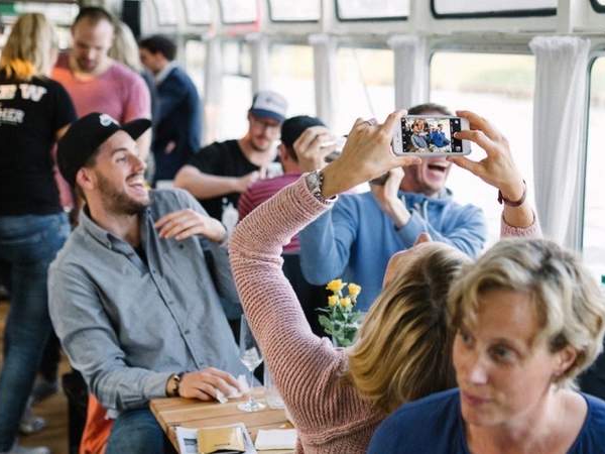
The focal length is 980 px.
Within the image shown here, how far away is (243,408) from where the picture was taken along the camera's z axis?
256cm

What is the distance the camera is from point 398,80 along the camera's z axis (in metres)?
5.04

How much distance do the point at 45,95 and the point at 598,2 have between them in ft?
7.43

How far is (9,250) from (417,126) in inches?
98.3

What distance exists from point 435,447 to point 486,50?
10.5 feet

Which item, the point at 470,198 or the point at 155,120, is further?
the point at 155,120

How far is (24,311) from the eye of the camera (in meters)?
4.09

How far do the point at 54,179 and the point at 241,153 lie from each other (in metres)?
0.96

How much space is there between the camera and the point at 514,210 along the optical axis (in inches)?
79.5

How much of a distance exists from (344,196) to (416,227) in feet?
1.17

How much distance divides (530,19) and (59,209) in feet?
7.17

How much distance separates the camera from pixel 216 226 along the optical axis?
10.3 feet

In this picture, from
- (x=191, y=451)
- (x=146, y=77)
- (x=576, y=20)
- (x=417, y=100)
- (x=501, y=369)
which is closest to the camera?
(x=501, y=369)

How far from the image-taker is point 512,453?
153 centimetres

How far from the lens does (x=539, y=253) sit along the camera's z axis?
1.46 metres

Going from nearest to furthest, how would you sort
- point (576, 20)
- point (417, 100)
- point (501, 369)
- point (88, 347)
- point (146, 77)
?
point (501, 369)
point (88, 347)
point (576, 20)
point (417, 100)
point (146, 77)

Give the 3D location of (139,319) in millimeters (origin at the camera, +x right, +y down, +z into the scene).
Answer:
(-491, 278, 2946)

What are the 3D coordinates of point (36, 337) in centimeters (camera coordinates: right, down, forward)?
(-111, 46, 410)

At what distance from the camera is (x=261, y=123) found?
4750mm

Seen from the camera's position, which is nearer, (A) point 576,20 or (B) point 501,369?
(B) point 501,369

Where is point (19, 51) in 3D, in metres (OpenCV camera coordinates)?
(-1.22, -0.75, 4.22)

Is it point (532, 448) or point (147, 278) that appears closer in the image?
point (532, 448)

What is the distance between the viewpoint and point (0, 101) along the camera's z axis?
411cm
